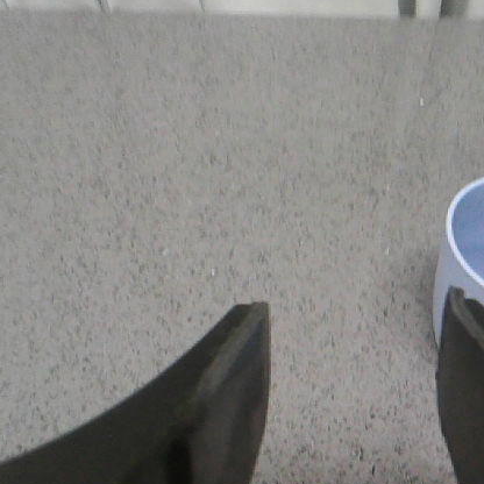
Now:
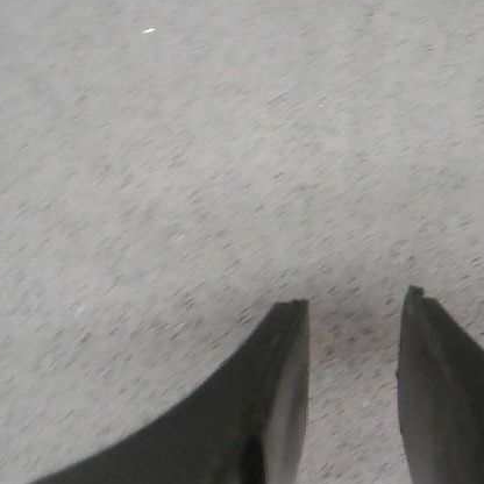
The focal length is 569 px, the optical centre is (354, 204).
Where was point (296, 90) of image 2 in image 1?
[373, 128]
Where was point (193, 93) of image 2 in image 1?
[290, 120]
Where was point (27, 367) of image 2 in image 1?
[112, 287]
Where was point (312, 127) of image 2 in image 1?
[384, 152]
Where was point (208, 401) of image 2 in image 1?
on the gripper
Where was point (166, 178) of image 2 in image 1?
[259, 170]
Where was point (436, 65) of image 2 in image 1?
out of view
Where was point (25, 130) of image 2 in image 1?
[150, 126]
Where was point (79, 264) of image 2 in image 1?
[175, 219]
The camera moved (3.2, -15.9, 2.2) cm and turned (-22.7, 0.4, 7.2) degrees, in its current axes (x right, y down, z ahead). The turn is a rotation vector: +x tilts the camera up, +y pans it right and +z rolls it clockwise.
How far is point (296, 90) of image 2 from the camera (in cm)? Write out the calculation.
Same point in image 1: (373, 128)
Lens distortion: small
Without the rotation = (373, 128) rotated by (22.7, -0.4, -7.2) degrees = (345, -130)
Disparity in y = -130 − 90 = -220 px
Pixels from centre = -130 − 204 = -334 px
Depth = (focal length × move down − pixels from centre × move ahead) / disparity = (569 × (-15.9) − (-334) × 2.2) / (-220) = (-9047.1 − (-734.8)) / (-220) = -8312.3 / (-220) = 37.8 cm
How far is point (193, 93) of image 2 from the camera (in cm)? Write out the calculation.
Same point in image 1: (290, 120)
Lens distortion: small
Without the rotation = (290, 120) rotated by (22.7, -0.4, -7.2) degrees = (249, -128)
Disparity in y = -128 − 93 = -221 px
Pixels from centre = -128 − 204 = -332 px
Depth = (focal length × move down − pixels from centre × move ahead) / disparity = (569 × (-15.9) − (-332) × 2.2) / (-221) = (-9047.1 − (-730.4)) / (-221) = -8316.7 / (-221) = 37.6 cm
